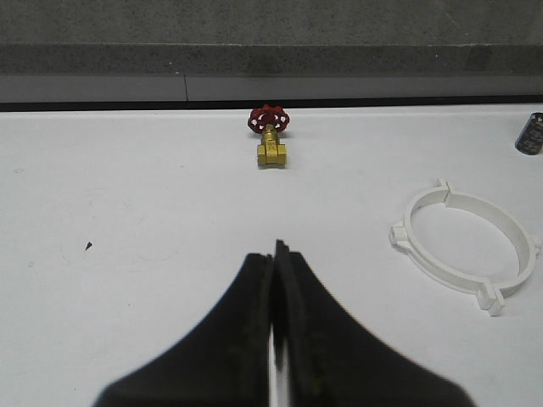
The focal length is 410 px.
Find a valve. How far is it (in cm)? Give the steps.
Location: (268, 120)
Endpoints: (268, 105), (268, 164)
Size in pixels = 164 - 105 = 59 px
Real size ≈ 7.3 cm
Distance from the camera = focal length × real size / size in pixels = 410 × 7.3 / 59 = 50.7 cm
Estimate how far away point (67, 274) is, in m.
0.386
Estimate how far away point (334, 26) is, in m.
0.546
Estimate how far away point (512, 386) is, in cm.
32.4
